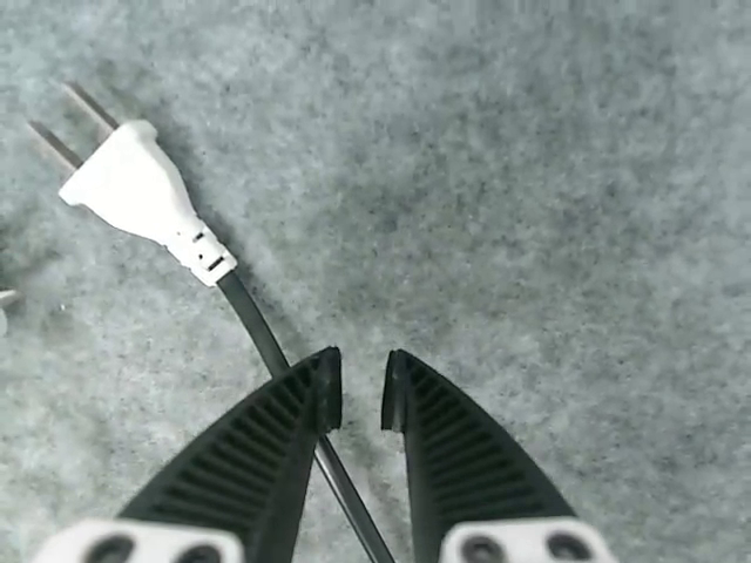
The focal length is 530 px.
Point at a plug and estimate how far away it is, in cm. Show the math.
Position in the image: (129, 182)
Endpoints: (114, 226), (159, 148)
Apparent size = √((159 - 114)² + (226 - 148)²) = 90 px
Actual size ≈ 2.1 cm
Depth = focal length × actual size / apparent size = 530 × 2.1 / 90 = 12.4 cm
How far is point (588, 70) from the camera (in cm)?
12.1
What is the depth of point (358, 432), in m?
0.14
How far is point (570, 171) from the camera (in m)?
0.13
